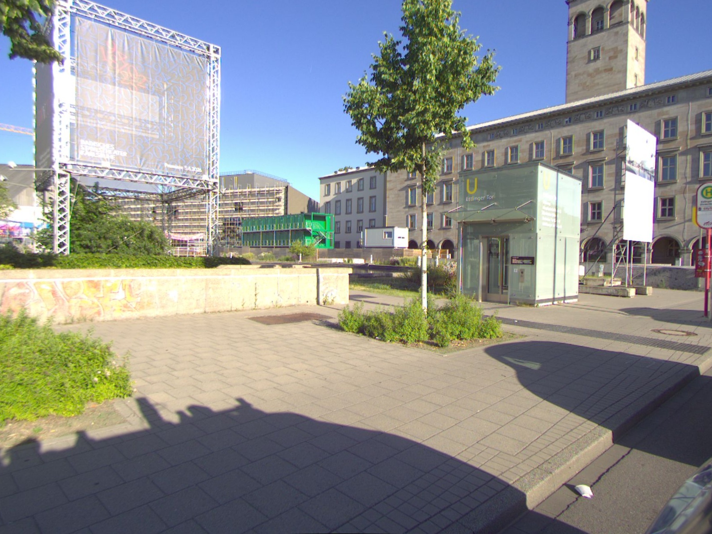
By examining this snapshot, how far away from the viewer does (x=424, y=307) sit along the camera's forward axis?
8.36m

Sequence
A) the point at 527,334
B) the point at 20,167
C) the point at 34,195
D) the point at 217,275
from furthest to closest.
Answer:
1. the point at 34,195
2. the point at 20,167
3. the point at 217,275
4. the point at 527,334

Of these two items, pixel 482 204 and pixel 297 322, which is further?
pixel 482 204

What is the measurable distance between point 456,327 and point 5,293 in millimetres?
7455

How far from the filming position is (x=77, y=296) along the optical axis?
25.4 feet

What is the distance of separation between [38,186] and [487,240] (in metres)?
16.8

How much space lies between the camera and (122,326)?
7380 millimetres

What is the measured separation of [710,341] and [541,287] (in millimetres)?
5549

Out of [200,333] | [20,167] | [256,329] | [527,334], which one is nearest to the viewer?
[200,333]

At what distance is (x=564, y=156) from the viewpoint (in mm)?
56397

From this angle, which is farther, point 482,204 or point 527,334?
point 482,204

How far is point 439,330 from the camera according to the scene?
24.2 ft

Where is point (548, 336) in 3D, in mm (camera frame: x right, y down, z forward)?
(3541, 1222, 8242)

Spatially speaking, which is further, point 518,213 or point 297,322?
point 518,213

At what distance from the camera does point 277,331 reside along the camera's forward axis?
24.6 feet

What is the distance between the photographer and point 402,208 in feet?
250

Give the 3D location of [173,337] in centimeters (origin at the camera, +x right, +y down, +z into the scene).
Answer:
(-280, 104, 671)

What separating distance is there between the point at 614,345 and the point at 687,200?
50.8 metres

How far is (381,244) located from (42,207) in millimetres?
50409

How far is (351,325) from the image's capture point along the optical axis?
7950mm

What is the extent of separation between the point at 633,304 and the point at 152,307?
14.1 m

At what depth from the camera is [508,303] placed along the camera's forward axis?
1388 centimetres

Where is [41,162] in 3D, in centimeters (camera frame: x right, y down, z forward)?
(-1118, -357, 1538)
